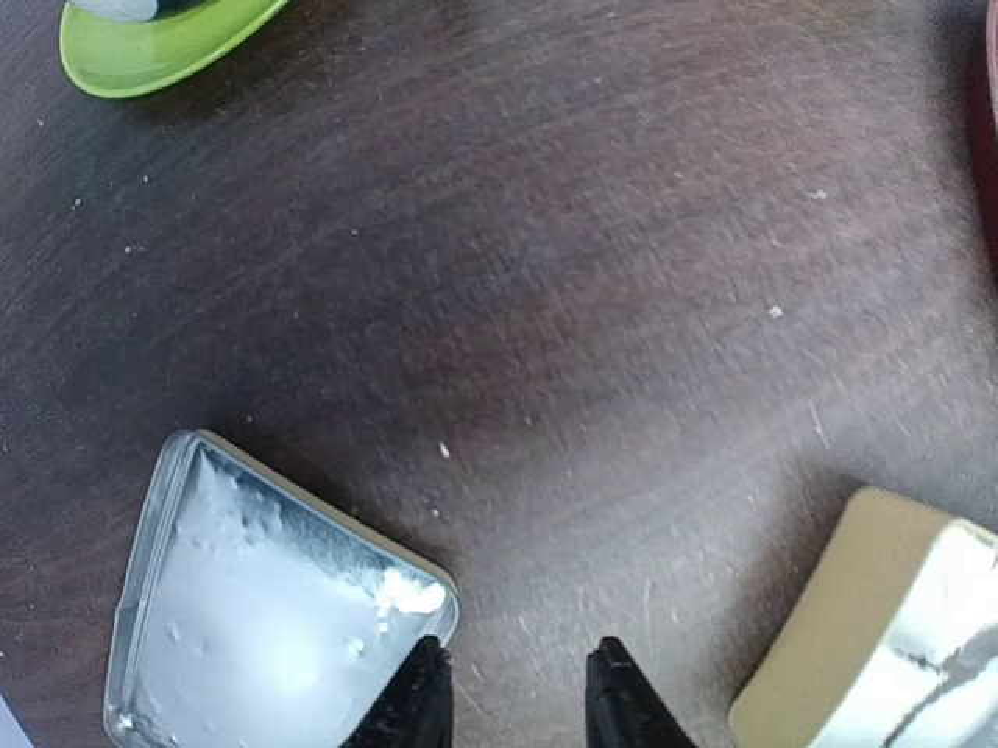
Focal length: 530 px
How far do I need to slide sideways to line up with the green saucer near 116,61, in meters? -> 0.172 m left.
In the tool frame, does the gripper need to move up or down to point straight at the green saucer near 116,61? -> The gripper should go up.
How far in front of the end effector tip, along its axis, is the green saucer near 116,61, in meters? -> The green saucer near 116,61 is 0.130 m ahead.
